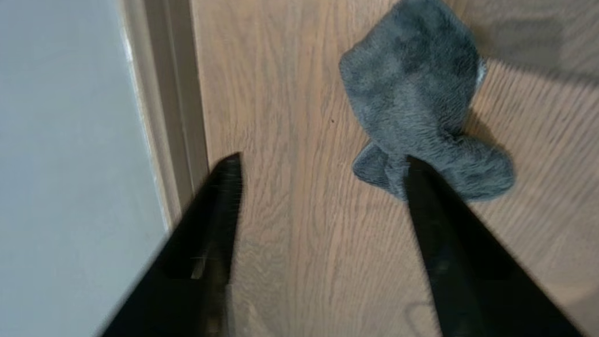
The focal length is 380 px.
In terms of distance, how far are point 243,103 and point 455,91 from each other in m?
0.219

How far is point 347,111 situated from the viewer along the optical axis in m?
0.341

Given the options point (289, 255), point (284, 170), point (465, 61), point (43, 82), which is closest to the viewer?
point (465, 61)

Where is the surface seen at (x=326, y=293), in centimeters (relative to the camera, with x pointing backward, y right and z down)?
(-51.2, 3.7, 17.2)

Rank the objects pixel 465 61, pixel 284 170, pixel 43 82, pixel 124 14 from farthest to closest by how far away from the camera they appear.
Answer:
1. pixel 284 170
2. pixel 124 14
3. pixel 43 82
4. pixel 465 61

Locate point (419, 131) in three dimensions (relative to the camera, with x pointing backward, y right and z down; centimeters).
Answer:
(-24.8, 7.8, -2.4)

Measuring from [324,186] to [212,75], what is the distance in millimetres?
164

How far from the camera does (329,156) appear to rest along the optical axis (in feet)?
1.241

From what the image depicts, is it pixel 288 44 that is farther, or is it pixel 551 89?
pixel 288 44

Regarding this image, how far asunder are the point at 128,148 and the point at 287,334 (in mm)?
438

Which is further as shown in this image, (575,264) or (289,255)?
(289,255)

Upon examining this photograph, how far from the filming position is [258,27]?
1.104 ft

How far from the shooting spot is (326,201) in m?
0.415

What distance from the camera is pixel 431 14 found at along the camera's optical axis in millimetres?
240

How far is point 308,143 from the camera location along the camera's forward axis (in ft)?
1.252

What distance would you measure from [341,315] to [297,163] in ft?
0.828

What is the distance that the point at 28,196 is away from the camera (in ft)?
0.930

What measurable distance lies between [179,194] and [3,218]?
197 millimetres

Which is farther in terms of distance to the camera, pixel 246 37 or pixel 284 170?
pixel 284 170

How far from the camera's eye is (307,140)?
381 mm

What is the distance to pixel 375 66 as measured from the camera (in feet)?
0.852

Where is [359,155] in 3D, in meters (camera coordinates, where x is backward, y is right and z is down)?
(-0.324, 0.051, -0.011)

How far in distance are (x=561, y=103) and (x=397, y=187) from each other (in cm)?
12.7
